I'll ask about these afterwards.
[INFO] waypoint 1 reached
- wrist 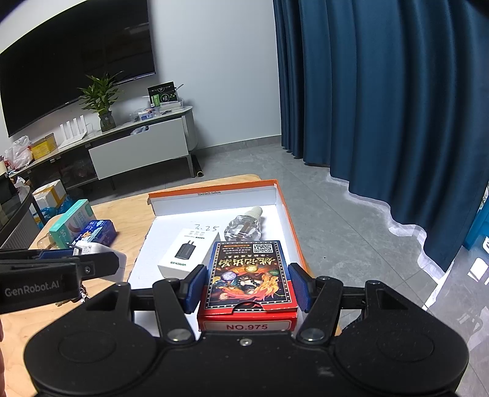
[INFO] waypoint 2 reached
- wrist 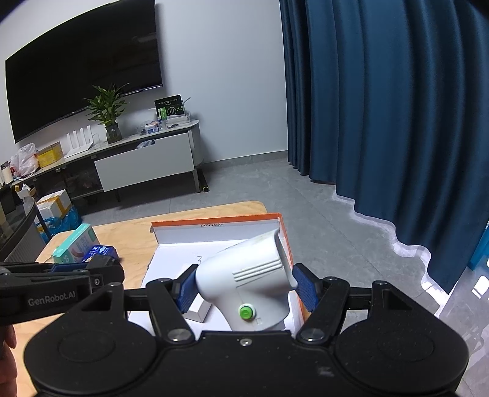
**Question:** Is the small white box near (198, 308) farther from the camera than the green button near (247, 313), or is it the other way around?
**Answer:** the small white box

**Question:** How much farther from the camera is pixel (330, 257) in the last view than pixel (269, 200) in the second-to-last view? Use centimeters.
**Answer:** 48.8 centimetres

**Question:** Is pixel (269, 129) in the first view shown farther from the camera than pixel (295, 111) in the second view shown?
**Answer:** yes

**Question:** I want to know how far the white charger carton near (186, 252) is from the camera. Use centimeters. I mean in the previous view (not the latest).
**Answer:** approx. 27.7 centimetres

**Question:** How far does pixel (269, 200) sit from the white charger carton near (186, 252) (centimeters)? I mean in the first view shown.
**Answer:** approx. 17.4 centimetres

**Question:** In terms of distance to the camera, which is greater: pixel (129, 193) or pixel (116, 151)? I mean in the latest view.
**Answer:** pixel (129, 193)

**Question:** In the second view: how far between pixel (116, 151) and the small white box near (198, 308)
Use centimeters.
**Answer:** approx. 128.8 centimetres

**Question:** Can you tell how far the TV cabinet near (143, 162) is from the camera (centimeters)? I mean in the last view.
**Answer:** approx. 120.0 centimetres

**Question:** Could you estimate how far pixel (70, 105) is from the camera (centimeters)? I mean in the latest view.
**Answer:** approx. 113.7 centimetres

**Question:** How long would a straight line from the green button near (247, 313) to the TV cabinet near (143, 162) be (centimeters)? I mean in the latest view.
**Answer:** approx. 129.4 centimetres

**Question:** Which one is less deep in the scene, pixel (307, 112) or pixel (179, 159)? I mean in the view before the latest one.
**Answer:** pixel (307, 112)

